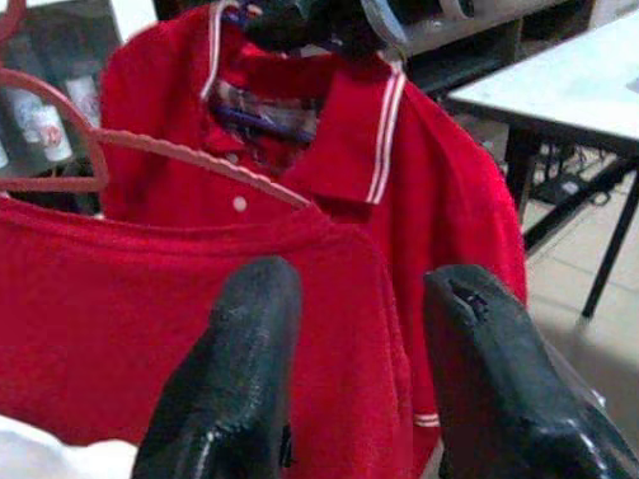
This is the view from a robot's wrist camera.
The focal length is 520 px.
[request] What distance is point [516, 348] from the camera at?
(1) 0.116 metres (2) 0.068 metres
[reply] 2
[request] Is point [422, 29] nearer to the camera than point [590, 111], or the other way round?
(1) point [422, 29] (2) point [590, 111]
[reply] 1
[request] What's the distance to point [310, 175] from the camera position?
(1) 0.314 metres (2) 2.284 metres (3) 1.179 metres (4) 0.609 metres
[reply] 1
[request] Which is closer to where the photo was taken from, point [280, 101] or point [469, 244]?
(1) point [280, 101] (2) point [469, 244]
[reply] 2
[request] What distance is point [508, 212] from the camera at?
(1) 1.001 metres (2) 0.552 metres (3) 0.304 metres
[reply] 3
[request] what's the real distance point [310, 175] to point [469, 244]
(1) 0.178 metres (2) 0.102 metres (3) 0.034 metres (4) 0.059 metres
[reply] 2
